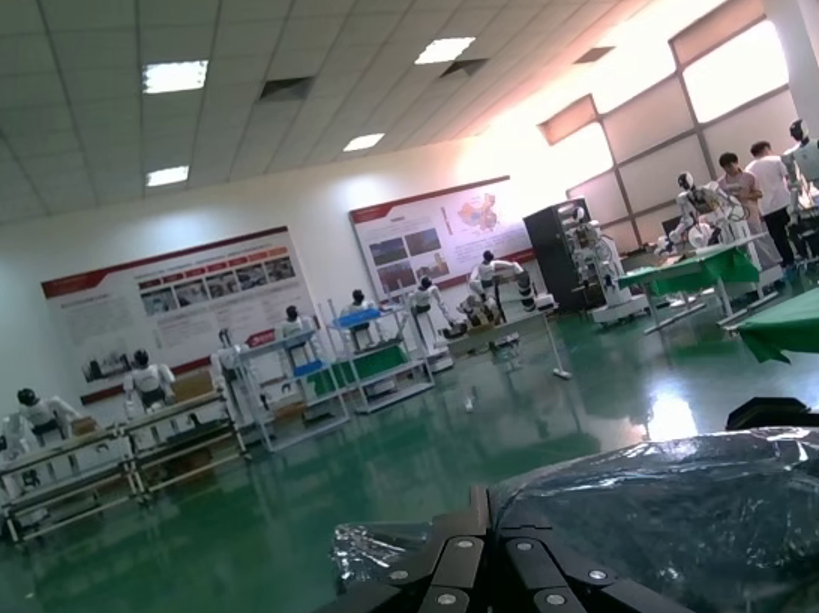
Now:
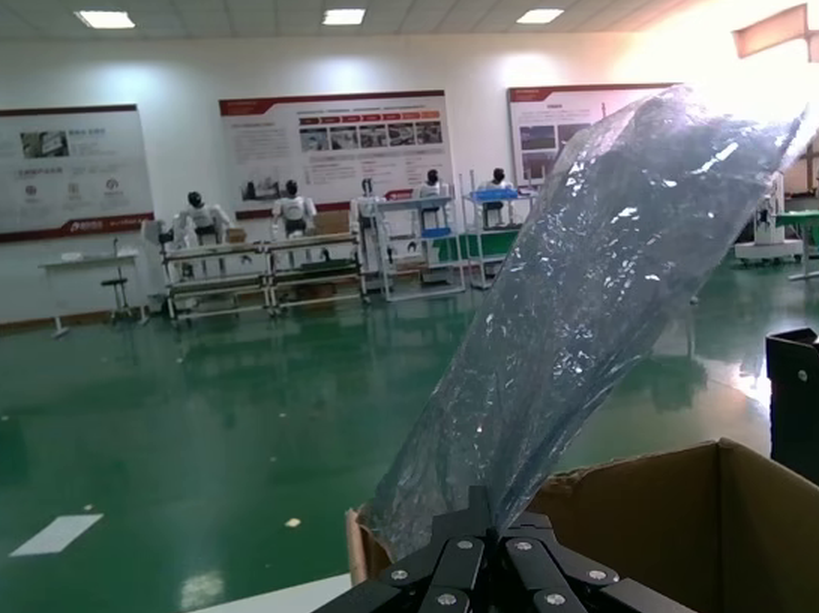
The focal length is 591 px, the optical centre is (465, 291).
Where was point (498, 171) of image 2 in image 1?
[357, 292]
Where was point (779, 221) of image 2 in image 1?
[621, 283]
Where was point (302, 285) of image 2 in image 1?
[172, 460]
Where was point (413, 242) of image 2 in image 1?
[286, 383]
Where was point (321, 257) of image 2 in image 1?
[189, 423]
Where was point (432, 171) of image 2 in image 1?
[291, 307]
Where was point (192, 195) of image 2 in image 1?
[23, 393]
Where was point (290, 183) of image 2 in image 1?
[138, 353]
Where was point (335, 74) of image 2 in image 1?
[169, 232]
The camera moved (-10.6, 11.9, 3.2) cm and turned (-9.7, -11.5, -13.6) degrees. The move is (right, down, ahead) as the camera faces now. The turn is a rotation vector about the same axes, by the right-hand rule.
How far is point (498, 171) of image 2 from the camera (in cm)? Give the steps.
In image 1: (357, 292)
Lens distortion: small
Corrected for the turn = (357, 292) rotated by (9.7, 11.5, 13.6) degrees = (490, 181)
Disparity in y = 181 - 171 = 10 px
Pixels from centre = 181 - 291 = -110 px
Depth = (focal length · move down - pixels from centre · move ahead) / disparity = (591 · 11.9 - (-110) · 3.2) / 10 = (7032.9 - (-352)) / 10 = 7384.9 / 10 = 738.5 cm
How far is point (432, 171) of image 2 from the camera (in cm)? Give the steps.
In image 1: (291, 307)
Lens distortion: small
Corrected for the turn = (291, 307) rotated by (9.7, 11.5, 13.6) degrees = (425, 181)
Disparity in y = 181 - 171 = 10 px
Pixels from centre = 181 - 291 = -110 px
Depth = (focal length · move down - pixels from centre · move ahead) / disparity = (591 · 11.9 - (-110) · 3.2) / 10 = (7032.9 - (-352)) / 10 = 7384.9 / 10 = 738.5 cm
